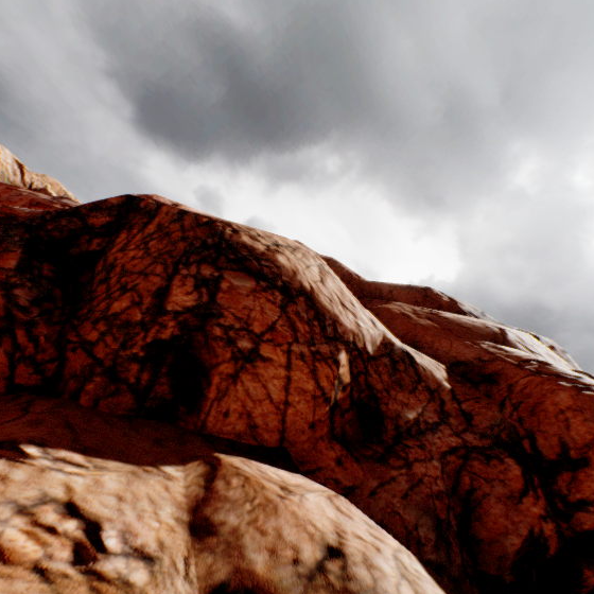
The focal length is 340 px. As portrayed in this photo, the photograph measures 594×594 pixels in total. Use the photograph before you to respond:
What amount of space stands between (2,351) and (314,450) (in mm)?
7616

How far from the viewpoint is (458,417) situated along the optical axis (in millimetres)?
10841

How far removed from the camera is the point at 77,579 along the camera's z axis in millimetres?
3572

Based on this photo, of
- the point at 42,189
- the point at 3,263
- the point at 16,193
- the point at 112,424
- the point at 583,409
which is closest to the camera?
the point at 112,424

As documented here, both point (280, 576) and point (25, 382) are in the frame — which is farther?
point (25, 382)

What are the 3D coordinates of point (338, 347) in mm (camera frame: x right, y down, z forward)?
(1158, 1409, 9303)

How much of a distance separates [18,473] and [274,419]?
194 inches

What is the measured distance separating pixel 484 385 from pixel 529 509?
4298 mm

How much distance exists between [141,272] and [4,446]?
457 centimetres

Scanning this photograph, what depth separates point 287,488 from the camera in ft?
20.7

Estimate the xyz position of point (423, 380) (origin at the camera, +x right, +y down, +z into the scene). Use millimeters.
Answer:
(4211, 2787, 11136)

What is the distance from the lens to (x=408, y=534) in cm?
800

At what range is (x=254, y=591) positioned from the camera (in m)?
4.09

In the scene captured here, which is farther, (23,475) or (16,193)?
(16,193)

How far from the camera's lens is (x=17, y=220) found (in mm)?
11484

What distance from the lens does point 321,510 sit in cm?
573

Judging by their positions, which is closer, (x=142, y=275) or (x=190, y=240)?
(x=142, y=275)

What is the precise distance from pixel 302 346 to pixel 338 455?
2.99 m

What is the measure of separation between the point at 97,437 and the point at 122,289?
3704 mm

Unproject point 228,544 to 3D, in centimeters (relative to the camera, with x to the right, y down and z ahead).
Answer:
(-98, 355, 472)

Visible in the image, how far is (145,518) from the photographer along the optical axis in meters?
4.82

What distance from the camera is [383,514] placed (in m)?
8.10

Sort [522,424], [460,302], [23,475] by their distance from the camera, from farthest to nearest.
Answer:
[460,302]
[522,424]
[23,475]
